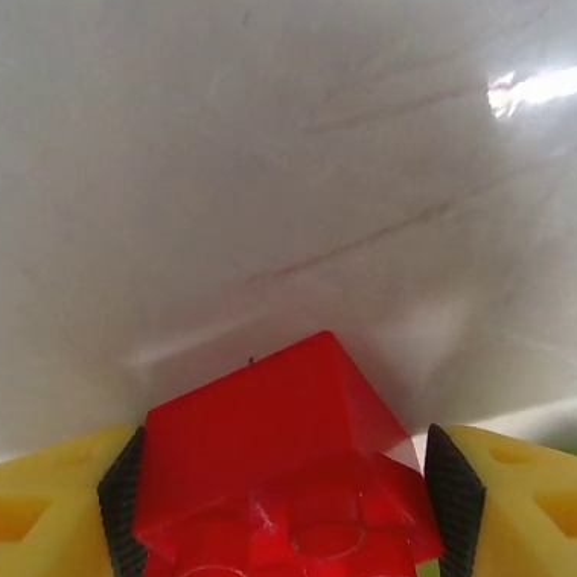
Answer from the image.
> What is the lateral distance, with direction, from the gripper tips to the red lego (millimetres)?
About 1mm left, I think.
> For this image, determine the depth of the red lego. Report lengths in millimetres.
Depth: 71mm.
